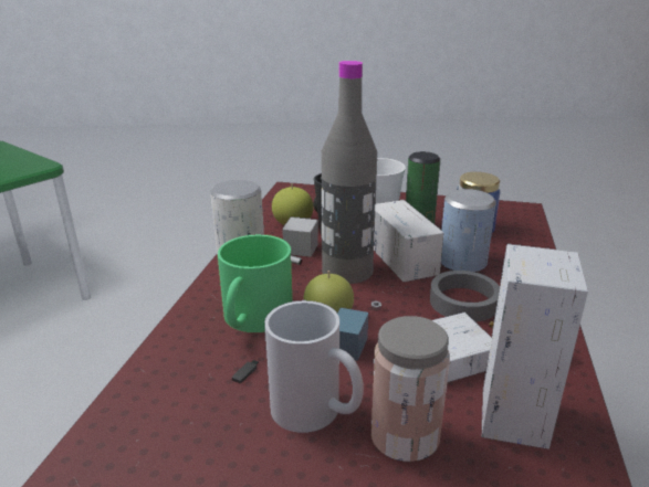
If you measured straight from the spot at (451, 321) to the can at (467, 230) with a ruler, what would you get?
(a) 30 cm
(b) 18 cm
b
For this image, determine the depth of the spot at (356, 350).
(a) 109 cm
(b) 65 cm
b
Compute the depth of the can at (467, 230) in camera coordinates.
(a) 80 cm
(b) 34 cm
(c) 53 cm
a
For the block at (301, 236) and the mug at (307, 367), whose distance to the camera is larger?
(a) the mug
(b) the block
b
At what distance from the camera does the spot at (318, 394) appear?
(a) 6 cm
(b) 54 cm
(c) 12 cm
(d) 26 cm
b
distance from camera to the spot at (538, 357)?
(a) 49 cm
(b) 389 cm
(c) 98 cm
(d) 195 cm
a
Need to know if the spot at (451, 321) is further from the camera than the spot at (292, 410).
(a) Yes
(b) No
a
